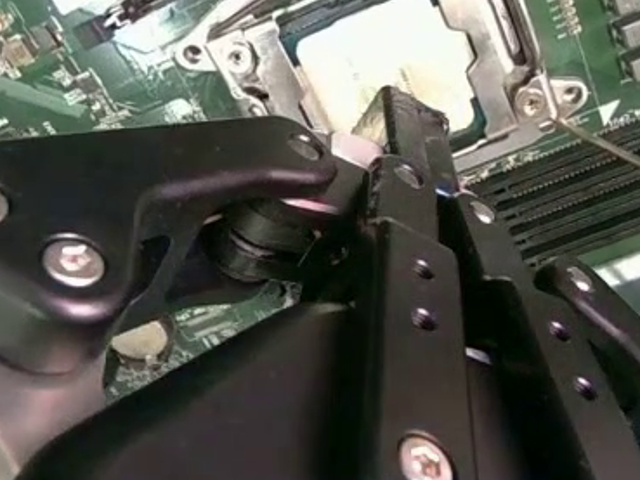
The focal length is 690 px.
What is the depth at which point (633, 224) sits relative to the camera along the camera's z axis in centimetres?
21.9

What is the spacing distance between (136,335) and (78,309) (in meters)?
0.182

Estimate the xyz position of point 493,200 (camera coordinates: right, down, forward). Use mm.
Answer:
(55, -13, 214)

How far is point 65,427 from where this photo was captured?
2.72 inches

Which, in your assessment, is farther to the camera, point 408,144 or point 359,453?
point 408,144

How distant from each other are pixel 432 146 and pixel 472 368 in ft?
0.204

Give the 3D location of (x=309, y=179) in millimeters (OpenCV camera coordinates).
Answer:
(-2, -10, 109)

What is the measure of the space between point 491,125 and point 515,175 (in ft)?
0.077

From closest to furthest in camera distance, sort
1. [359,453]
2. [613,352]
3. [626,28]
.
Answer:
[359,453] < [613,352] < [626,28]

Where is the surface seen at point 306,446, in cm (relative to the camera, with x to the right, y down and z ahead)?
(-0.1, 2.0, 7.1)

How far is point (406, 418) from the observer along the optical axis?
0.226 feet

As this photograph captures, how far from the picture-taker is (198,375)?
2.87 inches

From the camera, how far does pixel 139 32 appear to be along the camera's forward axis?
0.624ft

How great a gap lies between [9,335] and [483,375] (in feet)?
0.190

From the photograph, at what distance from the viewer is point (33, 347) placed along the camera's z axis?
0.069 metres

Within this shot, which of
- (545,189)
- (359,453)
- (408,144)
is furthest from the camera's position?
(545,189)

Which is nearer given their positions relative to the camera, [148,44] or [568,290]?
[568,290]

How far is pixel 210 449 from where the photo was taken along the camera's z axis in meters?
0.065

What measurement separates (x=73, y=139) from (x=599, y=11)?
0.154m

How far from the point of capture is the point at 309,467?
0.225 feet

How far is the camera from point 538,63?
18.5 cm

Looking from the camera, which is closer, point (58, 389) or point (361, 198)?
point (58, 389)

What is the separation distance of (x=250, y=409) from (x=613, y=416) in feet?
0.145
